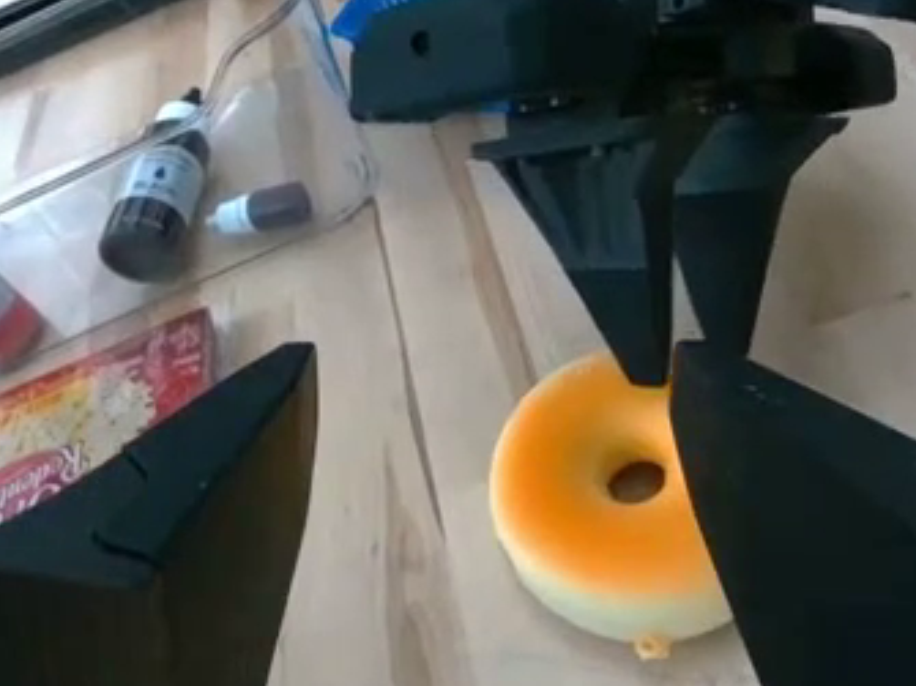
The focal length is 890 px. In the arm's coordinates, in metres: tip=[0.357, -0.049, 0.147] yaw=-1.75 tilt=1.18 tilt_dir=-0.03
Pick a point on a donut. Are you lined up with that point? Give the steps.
Donut: at (589, 498)
Going straight down, the gripper lands: below the image
Gap right in the image ≈ -0.011 m
Gap up in the image ≈ 0.055 m
Image right, in the arm's axes = (cos(yaw), sin(yaw)) = (cos(-1.75), sin(-1.75)) = (-0.178, -0.984)
Image up, in the arm's axes = (-sin(yaw), cos(yaw)) = (0.984, -0.178)
Move = gap right × image right + gap up × image up = -0.011 × (-0.178, -0.984) + 0.055 × (0.984, -0.178) = (0.056, 0.001) m
New position = tip + move = (0.357, -0.049) + (0.056, 0.001) = (0.413, -0.048) m
Length of the move = √(0.056² + 0.001²) = 0.056 m
Lined up (within 0.02 m)? 0.056 ≥ 0.02, so no
